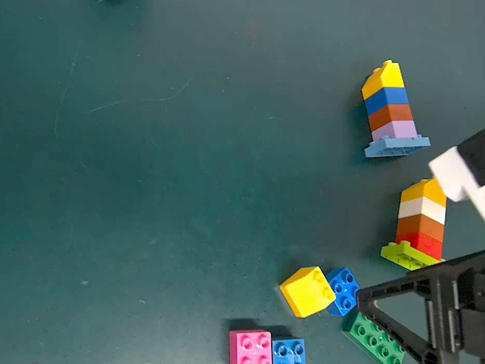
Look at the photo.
| required jaw opening for the yellow brick @ column 307, row 292 | 39 millimetres |
| the blue brick @ column 287, row 348 range from camera | 305 millimetres |
| the yellow brick @ column 307, row 292 depth (from camera) | 312 millimetres |
